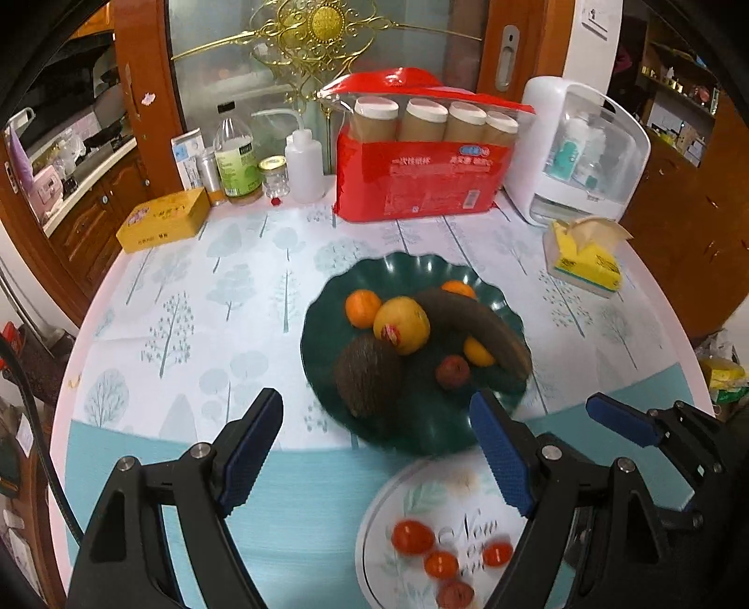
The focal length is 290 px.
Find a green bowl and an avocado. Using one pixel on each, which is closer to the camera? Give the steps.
Green bowl: at (433, 424), depth ≈ 25.2 cm
Avocado: at (368, 371), depth ≈ 22.9 cm
Compare the depths: 22.9 < 25.2
Closer: avocado
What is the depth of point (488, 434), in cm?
9.2
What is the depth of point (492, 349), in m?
0.256
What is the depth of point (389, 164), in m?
0.341
